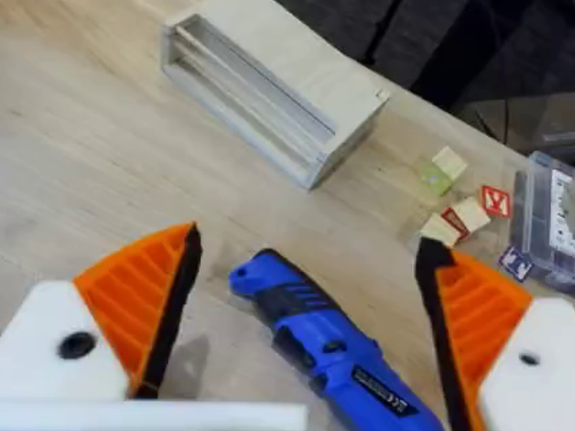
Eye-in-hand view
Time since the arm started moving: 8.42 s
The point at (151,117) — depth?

The z-distance from the camera to the point at (151,117) is 43.5 cm.

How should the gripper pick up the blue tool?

Close the fingers gently around the middle of its body and keep clear of the ends in case one holds a blade.

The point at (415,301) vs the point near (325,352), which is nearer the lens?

Weighing the point at (415,301) against the point near (325,352) for camera distance, the nearer is the point near (325,352).

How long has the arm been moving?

The arm has been moving for 8.42 seconds.

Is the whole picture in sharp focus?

No, the picture is rather soft, and the gripper parts close to the camera are especially blurry.

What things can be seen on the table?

A blue tool, a pale wooden box, small square tiles and a clear plastic case

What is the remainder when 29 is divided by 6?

The remainder is 5.

